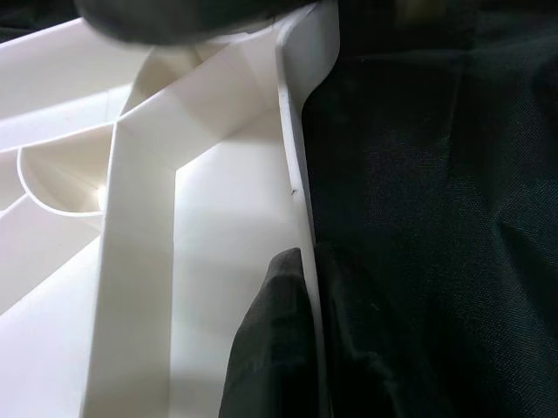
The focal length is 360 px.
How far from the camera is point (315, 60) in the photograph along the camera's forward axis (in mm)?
125

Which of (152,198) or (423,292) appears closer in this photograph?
(423,292)

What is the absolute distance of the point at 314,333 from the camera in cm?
6.7

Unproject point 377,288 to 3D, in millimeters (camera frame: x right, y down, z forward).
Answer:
(21, 16, 74)

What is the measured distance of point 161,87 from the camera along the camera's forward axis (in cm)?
14.1

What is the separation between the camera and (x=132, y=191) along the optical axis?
0.412ft

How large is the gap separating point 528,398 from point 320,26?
124 millimetres

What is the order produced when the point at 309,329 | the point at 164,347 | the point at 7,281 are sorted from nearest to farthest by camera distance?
the point at 309,329
the point at 164,347
the point at 7,281

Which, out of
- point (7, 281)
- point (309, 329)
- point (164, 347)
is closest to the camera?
point (309, 329)

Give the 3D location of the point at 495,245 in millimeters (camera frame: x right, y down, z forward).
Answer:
(63, 9, 102)

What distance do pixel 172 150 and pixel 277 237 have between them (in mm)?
59

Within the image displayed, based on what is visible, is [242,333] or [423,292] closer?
[242,333]

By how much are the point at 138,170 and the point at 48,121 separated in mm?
97

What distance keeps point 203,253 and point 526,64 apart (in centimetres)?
13.2

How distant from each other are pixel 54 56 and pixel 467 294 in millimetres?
202

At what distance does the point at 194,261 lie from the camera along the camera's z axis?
13.0 centimetres

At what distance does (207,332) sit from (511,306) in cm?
9.2

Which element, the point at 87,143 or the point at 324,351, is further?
the point at 87,143

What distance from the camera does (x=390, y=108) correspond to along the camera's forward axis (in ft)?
0.416

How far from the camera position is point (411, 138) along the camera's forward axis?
0.121m

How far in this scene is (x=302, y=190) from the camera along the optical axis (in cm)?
8.8

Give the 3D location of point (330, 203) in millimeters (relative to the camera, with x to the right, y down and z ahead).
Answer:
(17, -3, 122)

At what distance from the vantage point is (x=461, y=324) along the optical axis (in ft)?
0.318
